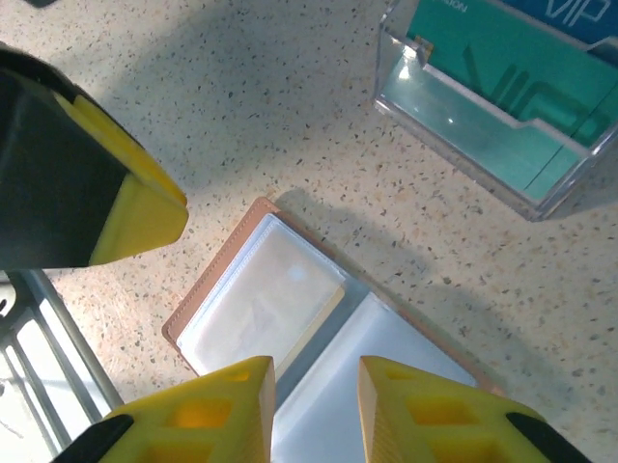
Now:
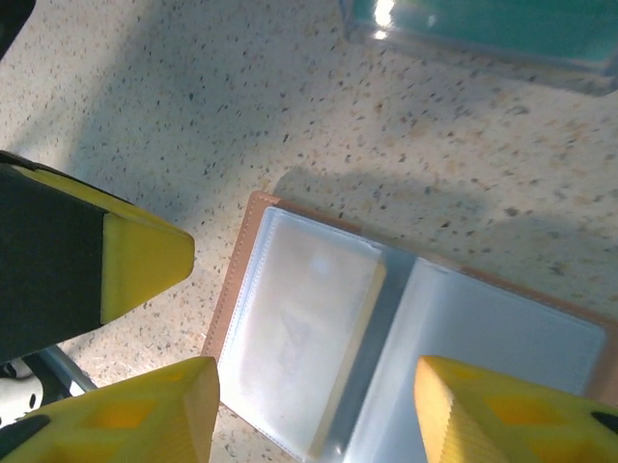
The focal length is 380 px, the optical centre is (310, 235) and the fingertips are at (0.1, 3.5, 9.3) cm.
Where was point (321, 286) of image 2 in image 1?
[291, 290]
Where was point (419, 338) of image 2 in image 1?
[353, 349]
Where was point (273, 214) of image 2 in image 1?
[271, 221]
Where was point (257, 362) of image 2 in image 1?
[221, 332]
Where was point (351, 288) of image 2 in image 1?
[313, 299]
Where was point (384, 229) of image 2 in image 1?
[353, 261]
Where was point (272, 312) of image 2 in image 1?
[246, 297]
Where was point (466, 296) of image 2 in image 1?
[396, 331]
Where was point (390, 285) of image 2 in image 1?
[344, 305]
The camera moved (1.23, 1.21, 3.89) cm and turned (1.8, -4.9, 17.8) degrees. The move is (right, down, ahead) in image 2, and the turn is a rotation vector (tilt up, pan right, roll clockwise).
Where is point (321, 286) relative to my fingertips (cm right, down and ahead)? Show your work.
Match in image 1: (291, 290)
Lens distortion: small
With the camera's turn undone = (291, 290) rotated by (-1.8, 4.9, -17.8) degrees = (343, 300)
Disparity in x = 343 − 321 = 22 px
Pixels from centre = 343 − 310 = 33 px
Depth = (focal length × move right − pixels from centre × move ahead) / disparity = (380 × 1.23 − 33 × 3.89) / 22 = (467.4 − 128.37) / 22 = 339.03 / 22 = 15.4 cm
Right of the camera = (x − centre x) × depth / focal length = (321 − 310) × 15.4 / 380 = 0.4 cm
Down from the camera = (y − centre y) × depth / focal length = (286 − 235) × 15.4 / 380 = 2.1 cm
From the fingertips = (right, down, depth) − fingertips = (0.4, 2.1, 15.4) − (0.1, 3.5, 9.3) = (0.3, -1.4, 6.1) cm
Between the fingers? no
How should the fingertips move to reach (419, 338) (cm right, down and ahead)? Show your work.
Match in image 1: (353, 349)
Lens distortion: small
With the camera's turn undone = (353, 349) rotated by (-1.8, 4.9, -17.8) degrees = (422, 340)
Disparity in x = 422 − 419 = 3 px, too small to triangulate
Depth ≈ 13.7 cm
Right of the camera = (x − centre x) × depth / focal length = (419 − 310) × 13.7 / 380 = 3.9 cm
Down from the camera = (y − centre y) × depth / focal length = (338 − 235) × 13.7 / 380 = 3.7 cm
From the fingertips = (right, down, depth) − fingertips = (3.9, 3.7, 13.7) − (0.1, 3.5, 9.3) = (3.8, 0.2, 4.4) cm
Between the fingers? no
